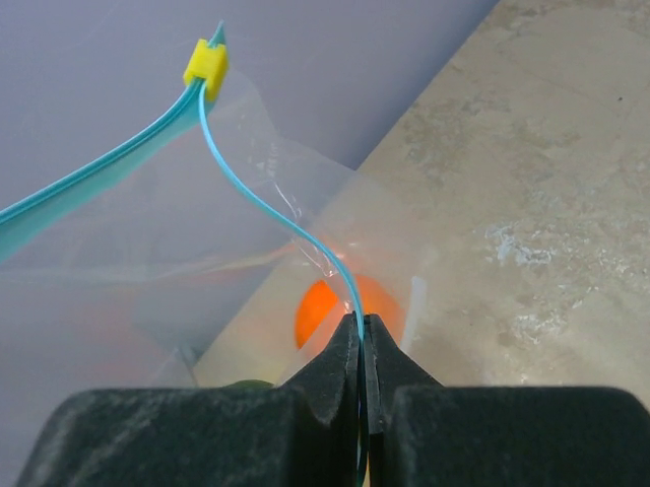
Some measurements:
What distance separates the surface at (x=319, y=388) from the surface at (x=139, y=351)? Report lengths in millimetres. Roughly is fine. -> 563mm
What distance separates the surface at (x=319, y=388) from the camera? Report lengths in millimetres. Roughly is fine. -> 82mm
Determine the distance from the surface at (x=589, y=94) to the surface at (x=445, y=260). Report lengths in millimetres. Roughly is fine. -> 209mm
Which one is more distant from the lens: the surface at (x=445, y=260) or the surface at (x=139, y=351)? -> the surface at (x=139, y=351)
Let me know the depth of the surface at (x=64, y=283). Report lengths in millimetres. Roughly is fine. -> 507mm
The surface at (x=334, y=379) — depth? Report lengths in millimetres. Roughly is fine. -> 86mm
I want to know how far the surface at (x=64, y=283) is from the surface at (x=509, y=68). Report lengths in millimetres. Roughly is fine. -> 542mm
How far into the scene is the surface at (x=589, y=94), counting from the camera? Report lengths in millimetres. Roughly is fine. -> 396mm
